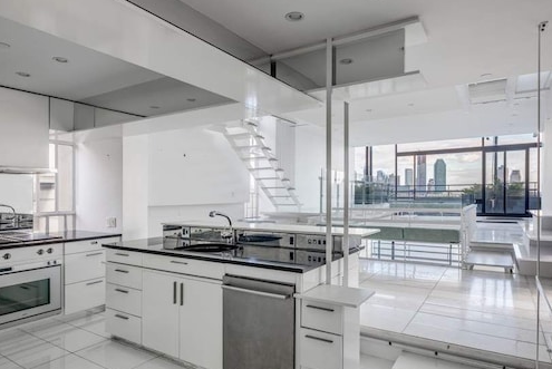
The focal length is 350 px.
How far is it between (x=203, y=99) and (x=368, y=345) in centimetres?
281

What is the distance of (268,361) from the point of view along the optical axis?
238 centimetres

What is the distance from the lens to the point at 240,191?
25.6 ft

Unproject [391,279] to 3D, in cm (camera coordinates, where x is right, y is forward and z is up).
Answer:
(163, 490, -133)

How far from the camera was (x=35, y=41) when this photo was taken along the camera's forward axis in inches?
110

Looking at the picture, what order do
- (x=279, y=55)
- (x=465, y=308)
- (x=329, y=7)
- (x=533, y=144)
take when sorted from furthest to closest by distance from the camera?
1. (x=533, y=144)
2. (x=465, y=308)
3. (x=279, y=55)
4. (x=329, y=7)

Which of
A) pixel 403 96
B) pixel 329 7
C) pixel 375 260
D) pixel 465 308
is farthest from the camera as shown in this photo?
pixel 375 260

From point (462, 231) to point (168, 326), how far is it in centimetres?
446

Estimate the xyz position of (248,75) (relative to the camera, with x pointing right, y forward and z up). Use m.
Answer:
(-0.21, 2.66, 0.81)

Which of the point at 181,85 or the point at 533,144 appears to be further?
the point at 533,144

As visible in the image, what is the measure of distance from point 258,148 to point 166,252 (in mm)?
4328

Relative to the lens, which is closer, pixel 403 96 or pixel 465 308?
pixel 465 308

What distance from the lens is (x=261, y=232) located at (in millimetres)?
3304

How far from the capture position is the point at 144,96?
154 inches

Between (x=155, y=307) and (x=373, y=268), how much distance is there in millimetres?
3747

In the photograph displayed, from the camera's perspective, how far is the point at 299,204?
26.2ft

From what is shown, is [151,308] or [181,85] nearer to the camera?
[151,308]

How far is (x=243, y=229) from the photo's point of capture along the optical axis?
3408 mm

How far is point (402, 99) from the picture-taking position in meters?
4.46

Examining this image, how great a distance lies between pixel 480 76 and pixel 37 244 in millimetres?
4755

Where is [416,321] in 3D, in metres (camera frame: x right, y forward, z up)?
(1.29, 3.18, -1.26)

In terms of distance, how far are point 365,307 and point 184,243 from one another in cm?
195

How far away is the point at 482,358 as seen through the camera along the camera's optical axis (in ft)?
8.30
